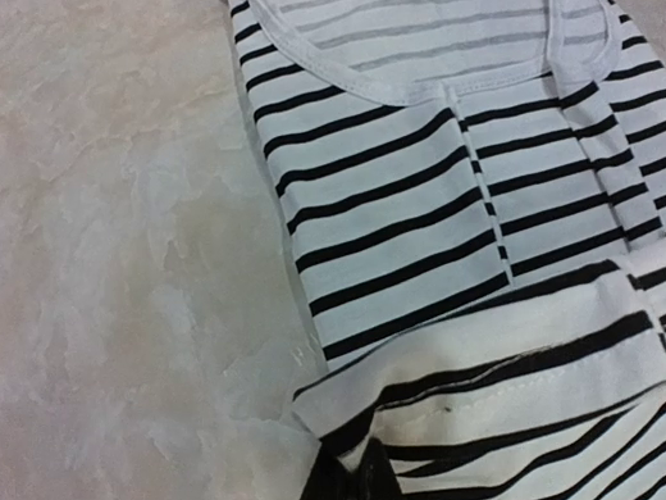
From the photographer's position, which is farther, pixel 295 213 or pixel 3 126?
pixel 3 126

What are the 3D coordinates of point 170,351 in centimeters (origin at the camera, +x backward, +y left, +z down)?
(-18.1, 7.2, 4.5)

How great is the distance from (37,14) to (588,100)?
1.219 ft

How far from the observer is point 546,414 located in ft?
0.321

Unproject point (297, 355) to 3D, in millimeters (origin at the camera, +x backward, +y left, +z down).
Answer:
(-177, 15, 44)

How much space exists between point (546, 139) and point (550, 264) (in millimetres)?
63

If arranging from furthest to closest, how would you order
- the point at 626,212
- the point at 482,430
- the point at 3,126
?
1. the point at 3,126
2. the point at 626,212
3. the point at 482,430

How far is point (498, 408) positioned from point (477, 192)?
4.23 inches

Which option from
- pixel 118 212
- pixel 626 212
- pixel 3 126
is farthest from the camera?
pixel 3 126

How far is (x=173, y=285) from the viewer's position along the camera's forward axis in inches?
7.41

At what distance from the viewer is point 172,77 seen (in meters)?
0.215

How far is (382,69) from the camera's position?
205 millimetres

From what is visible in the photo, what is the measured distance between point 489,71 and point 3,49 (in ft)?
1.114

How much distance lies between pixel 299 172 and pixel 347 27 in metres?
0.090

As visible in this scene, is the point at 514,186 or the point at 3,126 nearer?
the point at 514,186

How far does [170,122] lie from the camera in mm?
208

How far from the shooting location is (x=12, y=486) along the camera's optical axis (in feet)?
0.556

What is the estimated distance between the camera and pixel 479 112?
196mm

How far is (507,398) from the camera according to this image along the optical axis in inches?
3.77

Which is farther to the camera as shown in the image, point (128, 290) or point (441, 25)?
point (441, 25)

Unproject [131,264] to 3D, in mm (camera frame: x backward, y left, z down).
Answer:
(-192, 96, 8)

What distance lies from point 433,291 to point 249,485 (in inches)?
4.49

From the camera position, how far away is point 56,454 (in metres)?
0.173
